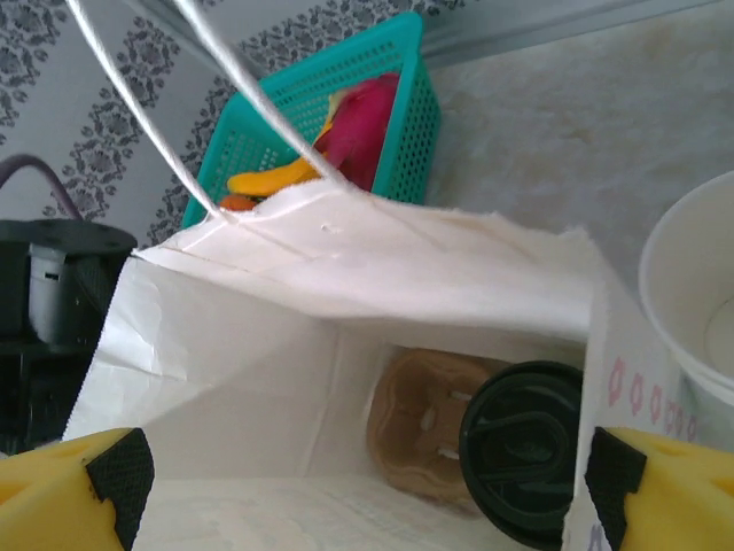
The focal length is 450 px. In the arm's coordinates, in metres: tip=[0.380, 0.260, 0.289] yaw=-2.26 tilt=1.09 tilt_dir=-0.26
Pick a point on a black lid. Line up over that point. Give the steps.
Black lid: pixel (506, 442)
Spot straight below the gripper: (644, 492)
Offset right in the image ≈ -0.037 m
Offset up in the image ≈ 0.023 m
Image right, in the arm's axes = (cos(yaw), sin(yaw)) = (cos(-2.26), sin(-2.26)) = (-0.636, -0.772)
Image up, in the arm's axes = (-sin(yaw), cos(yaw)) = (0.772, -0.636)
Move = offset right × image right + offset up × image up = -0.037 × (-0.636, -0.772) + 0.023 × (0.772, -0.636) = (0.041, 0.014) m
Goal = tip + move = (0.380, 0.260) + (0.041, 0.014) = (0.421, 0.274) m
Distance to move = √(0.041² + 0.014²) = 0.043 m
Already lined up (within 0.02 m)? 0.043 ≥ 0.02, so no
